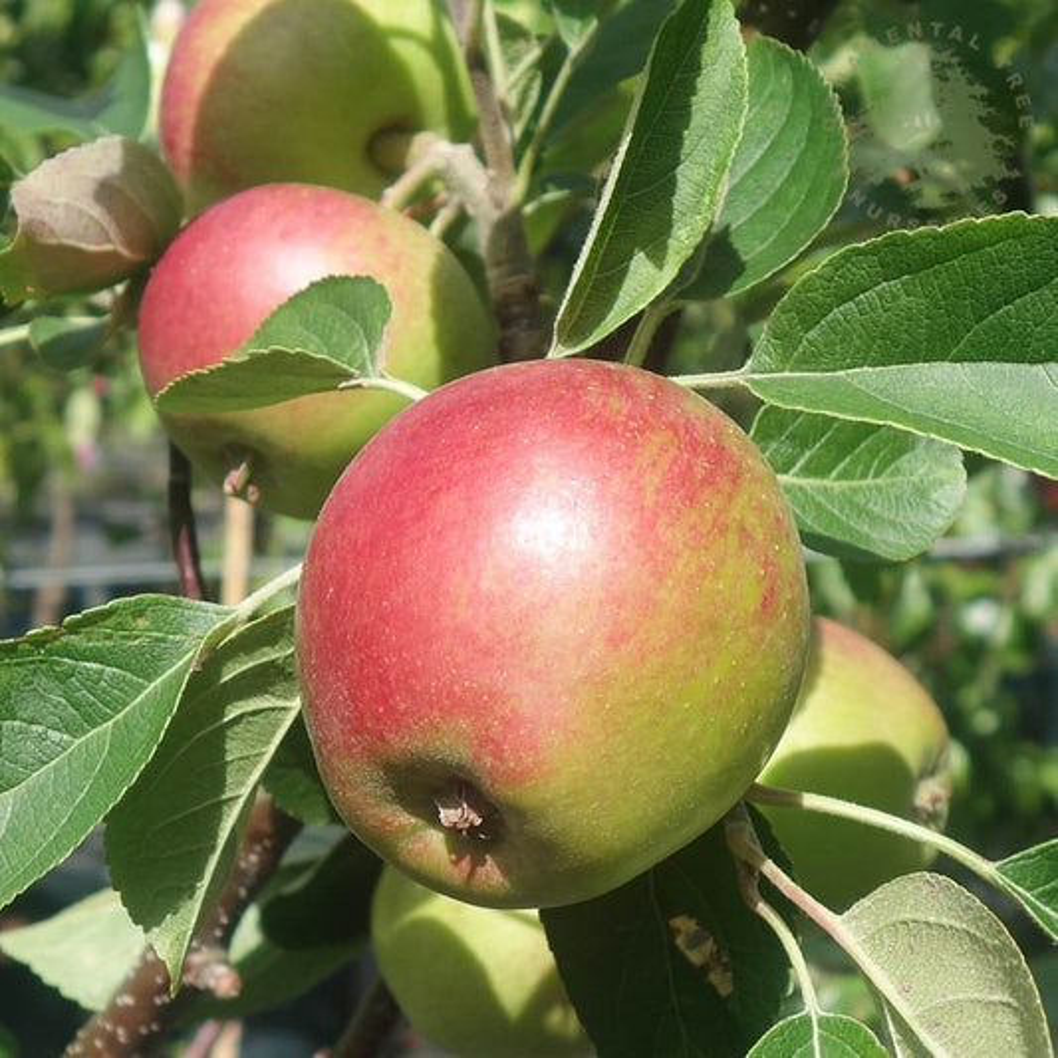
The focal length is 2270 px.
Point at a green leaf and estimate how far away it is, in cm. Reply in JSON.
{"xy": [201, 785], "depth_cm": 33.5}
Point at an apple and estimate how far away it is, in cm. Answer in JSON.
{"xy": [550, 630], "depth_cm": 28.2}
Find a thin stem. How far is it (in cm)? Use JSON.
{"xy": [878, 822], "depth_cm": 32.7}
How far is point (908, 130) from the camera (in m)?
0.44
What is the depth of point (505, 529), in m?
0.29
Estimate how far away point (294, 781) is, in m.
0.39
